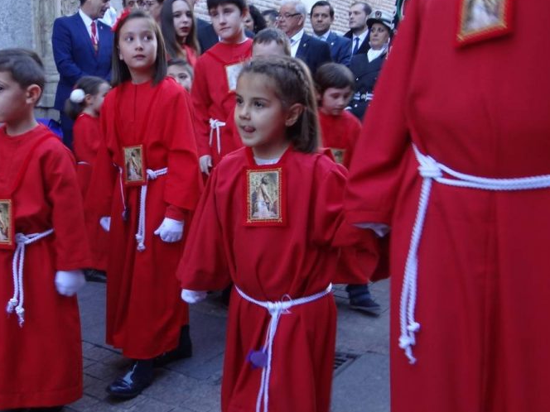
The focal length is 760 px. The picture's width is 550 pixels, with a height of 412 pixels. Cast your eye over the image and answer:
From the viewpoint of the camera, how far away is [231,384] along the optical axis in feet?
9.64

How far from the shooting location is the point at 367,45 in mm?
8380

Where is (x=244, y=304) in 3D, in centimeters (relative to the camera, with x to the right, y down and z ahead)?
(-12, 38, 288)

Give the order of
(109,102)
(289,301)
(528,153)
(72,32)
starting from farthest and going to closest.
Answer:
(72,32) > (109,102) > (289,301) > (528,153)

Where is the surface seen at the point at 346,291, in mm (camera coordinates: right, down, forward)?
(536, 645, 5751)

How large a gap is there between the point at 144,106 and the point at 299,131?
51.0 inches

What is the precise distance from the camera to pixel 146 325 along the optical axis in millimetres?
3826

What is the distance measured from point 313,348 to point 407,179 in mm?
904

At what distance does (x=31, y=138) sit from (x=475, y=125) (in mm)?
2054

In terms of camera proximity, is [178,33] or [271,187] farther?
[178,33]

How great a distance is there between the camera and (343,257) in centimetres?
286

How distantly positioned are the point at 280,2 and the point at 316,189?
12088 millimetres

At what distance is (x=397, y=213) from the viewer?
2193mm

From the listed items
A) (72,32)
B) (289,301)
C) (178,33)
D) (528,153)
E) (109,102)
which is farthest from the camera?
(72,32)

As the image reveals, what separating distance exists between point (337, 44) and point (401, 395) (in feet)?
21.3

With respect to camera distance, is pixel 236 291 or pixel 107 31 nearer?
pixel 236 291

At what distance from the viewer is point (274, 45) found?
453 cm

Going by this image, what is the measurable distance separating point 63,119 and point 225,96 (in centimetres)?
272

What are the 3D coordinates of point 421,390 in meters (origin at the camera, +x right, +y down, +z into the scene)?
(0.39, 0.50, 2.06)

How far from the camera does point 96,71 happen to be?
7.33 meters

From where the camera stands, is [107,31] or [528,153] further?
[107,31]

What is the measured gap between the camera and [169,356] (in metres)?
4.19

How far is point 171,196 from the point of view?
12.5 ft
